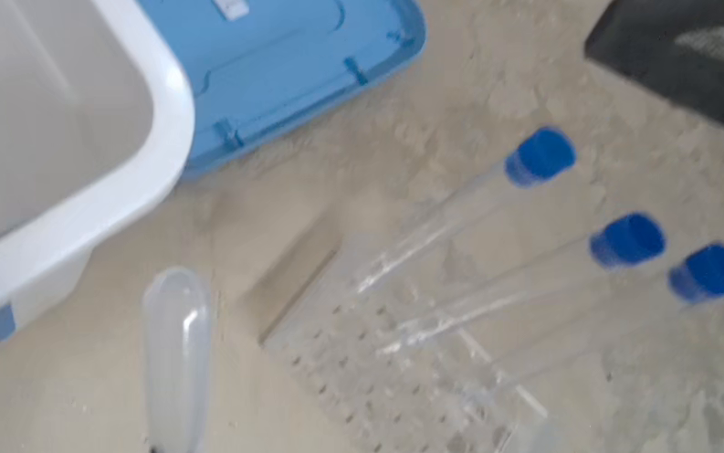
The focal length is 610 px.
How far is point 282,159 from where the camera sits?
1.281 ft

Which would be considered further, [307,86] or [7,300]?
[307,86]

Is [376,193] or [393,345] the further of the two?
[376,193]

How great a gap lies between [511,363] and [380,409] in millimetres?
91

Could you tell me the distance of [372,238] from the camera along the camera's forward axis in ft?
1.31

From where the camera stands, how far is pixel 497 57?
50.1 centimetres

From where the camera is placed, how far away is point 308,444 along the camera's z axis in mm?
340

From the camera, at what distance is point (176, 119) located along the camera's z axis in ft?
0.58

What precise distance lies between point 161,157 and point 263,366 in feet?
0.63

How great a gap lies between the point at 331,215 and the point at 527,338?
5.28 inches

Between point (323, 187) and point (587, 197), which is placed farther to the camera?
point (587, 197)

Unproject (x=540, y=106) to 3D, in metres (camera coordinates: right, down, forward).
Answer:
(0.123, -0.085, 0.500)

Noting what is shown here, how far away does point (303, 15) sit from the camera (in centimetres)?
43.1

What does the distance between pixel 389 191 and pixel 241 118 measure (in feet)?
0.34

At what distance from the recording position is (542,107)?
0.50 m

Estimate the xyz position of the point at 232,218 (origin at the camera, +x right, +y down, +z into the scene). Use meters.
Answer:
(-0.078, -0.004, 0.362)

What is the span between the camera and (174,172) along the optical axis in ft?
0.56

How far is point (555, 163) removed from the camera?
0.25 metres

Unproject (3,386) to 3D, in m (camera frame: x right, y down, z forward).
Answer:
(-0.175, 0.076, 0.278)

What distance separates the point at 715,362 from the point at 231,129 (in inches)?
13.03

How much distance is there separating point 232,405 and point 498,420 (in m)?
0.15

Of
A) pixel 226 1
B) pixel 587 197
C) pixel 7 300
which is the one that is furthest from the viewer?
pixel 587 197

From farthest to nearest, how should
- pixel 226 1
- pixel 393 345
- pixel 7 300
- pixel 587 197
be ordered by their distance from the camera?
pixel 587 197
pixel 226 1
pixel 393 345
pixel 7 300
